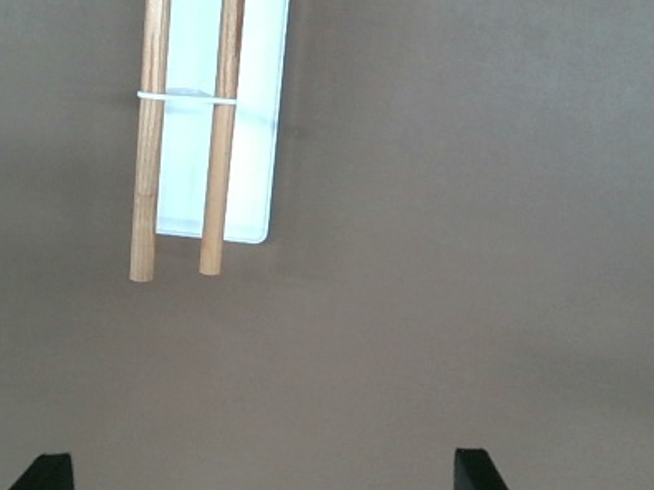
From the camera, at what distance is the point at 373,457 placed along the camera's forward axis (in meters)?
0.589

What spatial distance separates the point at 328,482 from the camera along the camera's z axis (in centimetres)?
59.4

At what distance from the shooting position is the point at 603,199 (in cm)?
53.7

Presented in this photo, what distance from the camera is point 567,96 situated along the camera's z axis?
1.697 ft

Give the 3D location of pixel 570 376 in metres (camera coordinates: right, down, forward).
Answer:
(0.214, 0.115, 0.573)

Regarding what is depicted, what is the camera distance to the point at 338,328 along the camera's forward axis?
1.835 feet

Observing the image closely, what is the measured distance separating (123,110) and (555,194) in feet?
1.188

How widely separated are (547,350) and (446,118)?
22.1 centimetres

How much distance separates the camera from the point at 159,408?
0.574m

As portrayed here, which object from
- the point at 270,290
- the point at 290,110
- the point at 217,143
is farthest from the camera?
the point at 270,290

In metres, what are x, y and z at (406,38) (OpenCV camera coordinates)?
(0.063, -0.164, 0.505)

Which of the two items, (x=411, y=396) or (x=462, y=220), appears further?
(x=411, y=396)

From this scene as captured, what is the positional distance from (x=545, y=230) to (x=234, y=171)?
264 millimetres

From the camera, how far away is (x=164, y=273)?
0.545 meters

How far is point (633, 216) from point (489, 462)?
0.461 metres

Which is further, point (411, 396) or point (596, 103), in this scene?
point (411, 396)

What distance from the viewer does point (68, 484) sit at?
0.149 meters

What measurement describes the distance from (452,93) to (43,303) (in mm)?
389

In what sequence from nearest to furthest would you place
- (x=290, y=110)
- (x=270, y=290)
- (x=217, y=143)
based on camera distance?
(x=217, y=143) < (x=290, y=110) < (x=270, y=290)

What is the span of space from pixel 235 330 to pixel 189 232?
95mm

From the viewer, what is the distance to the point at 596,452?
591 millimetres

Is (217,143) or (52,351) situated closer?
(217,143)

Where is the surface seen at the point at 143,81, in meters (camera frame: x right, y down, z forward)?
(-0.111, -0.099, 0.381)
